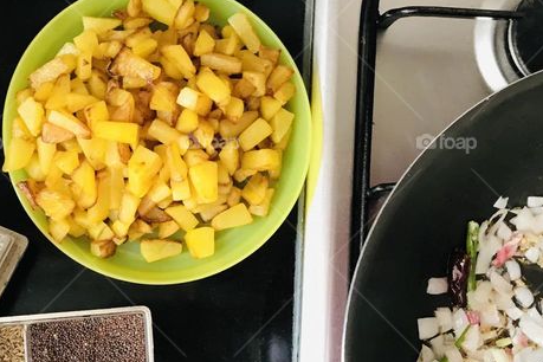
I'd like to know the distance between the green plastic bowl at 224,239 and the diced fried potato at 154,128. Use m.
0.074 m.
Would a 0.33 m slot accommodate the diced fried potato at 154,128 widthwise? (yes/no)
Yes.
